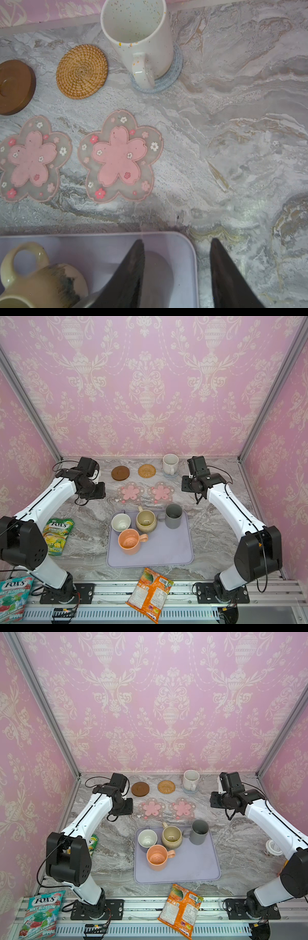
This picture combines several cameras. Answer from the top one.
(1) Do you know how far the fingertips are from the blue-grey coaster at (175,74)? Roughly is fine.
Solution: 28 centimetres
